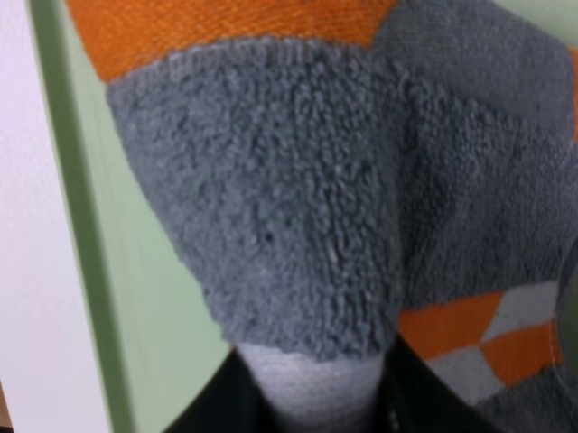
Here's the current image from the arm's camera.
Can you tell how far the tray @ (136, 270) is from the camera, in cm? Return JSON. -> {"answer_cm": 24.8}
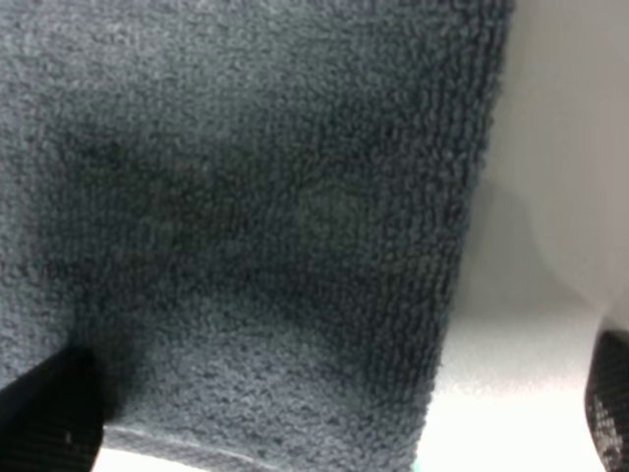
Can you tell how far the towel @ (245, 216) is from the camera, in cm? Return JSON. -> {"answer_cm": 11.0}
